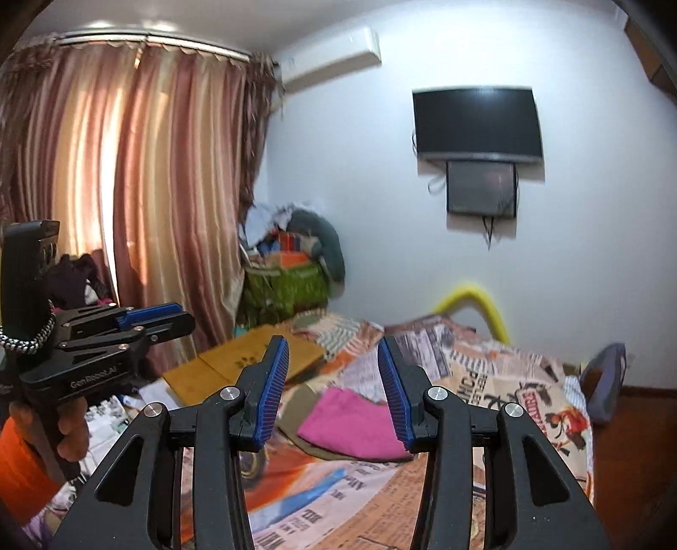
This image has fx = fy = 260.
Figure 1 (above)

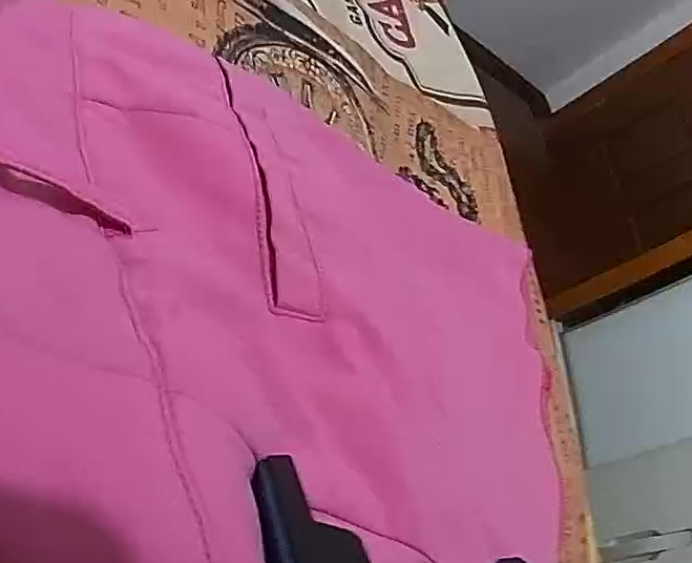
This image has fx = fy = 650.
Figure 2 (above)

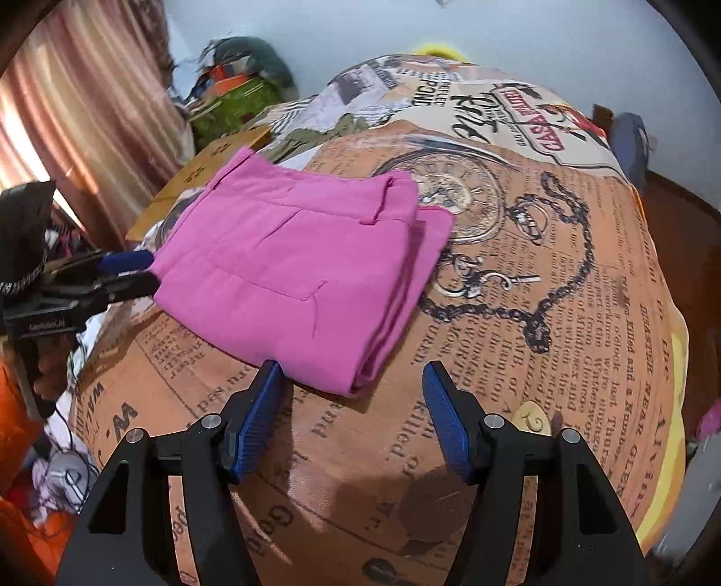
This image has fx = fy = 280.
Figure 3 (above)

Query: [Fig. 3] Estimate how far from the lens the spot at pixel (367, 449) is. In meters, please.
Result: 0.10
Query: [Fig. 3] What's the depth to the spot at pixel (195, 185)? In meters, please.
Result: 0.64
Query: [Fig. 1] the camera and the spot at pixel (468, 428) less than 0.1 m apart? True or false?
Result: True
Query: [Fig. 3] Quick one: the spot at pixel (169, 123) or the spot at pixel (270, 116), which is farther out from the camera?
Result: spot at pixel (169, 123)
